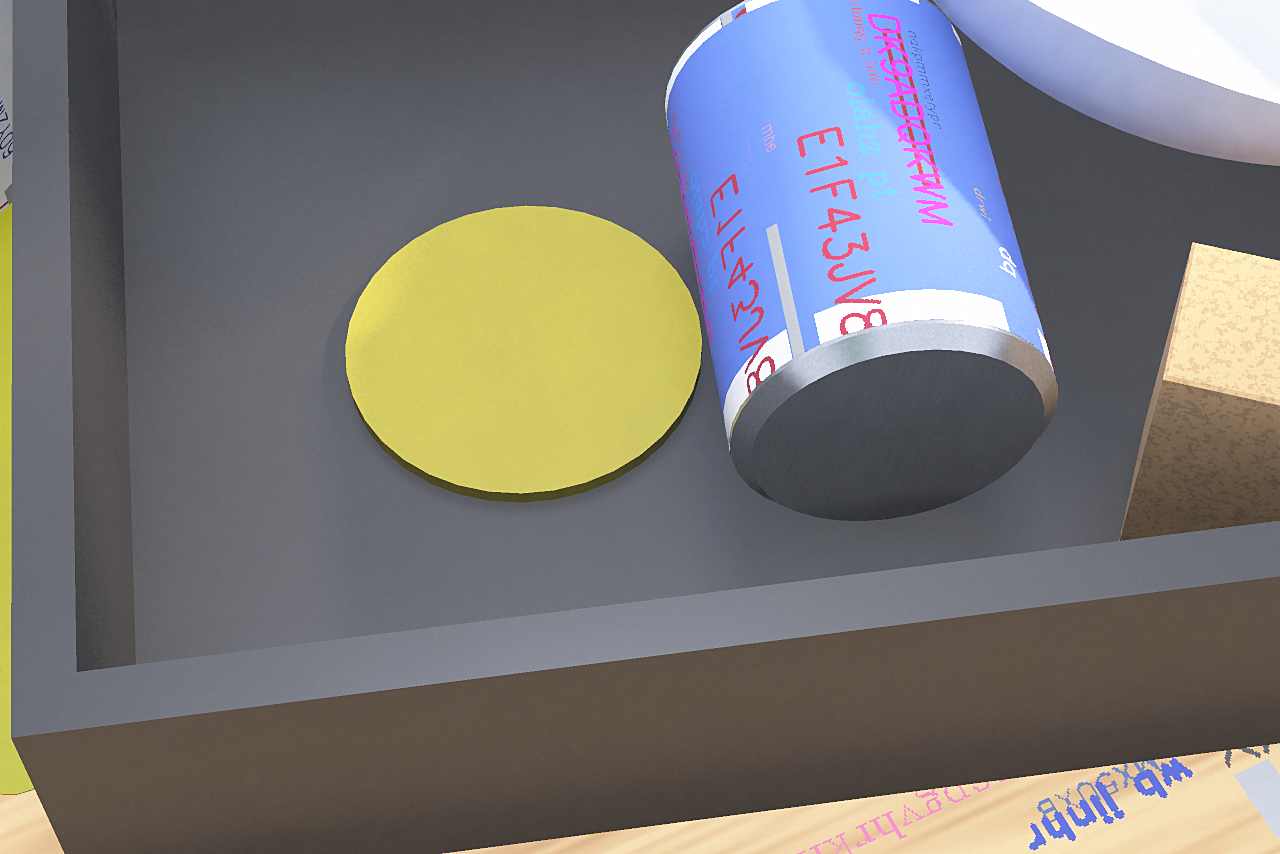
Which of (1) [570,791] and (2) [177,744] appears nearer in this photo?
(2) [177,744]

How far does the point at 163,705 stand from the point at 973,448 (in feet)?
0.630

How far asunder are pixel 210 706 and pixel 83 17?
21.0 cm

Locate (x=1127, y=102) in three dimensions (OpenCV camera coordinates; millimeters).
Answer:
(110, -73, 575)

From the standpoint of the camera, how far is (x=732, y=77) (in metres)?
0.590

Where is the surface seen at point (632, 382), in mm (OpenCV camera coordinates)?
(-2, -11, 617)

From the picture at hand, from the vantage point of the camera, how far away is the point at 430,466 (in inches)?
23.76

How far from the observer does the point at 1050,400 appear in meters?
0.565

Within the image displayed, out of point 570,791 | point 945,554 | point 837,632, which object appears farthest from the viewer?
point 945,554

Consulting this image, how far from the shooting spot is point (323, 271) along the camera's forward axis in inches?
25.29

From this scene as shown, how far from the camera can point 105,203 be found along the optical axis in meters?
0.623

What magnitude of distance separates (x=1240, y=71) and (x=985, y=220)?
0.132 metres

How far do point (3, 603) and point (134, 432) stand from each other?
53 mm

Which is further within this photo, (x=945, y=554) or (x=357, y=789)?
(x=945, y=554)

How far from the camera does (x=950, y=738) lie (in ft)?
1.781

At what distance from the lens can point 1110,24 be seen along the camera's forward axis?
66.0 cm

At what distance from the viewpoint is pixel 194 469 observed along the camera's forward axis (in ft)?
1.998
